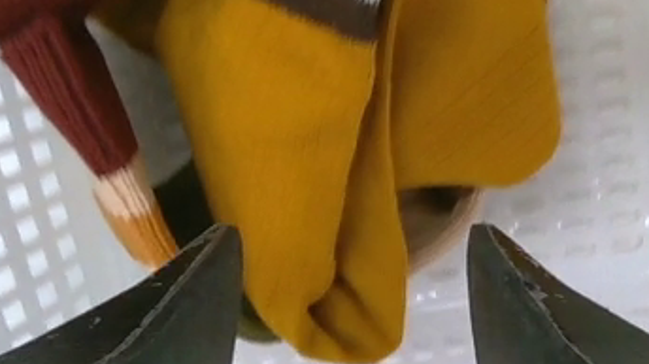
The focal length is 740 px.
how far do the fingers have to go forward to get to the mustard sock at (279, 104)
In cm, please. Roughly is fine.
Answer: Approximately 4 centimeters.
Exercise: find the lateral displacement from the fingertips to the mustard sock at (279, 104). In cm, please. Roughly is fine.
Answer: My estimate is 2 centimeters to the left.
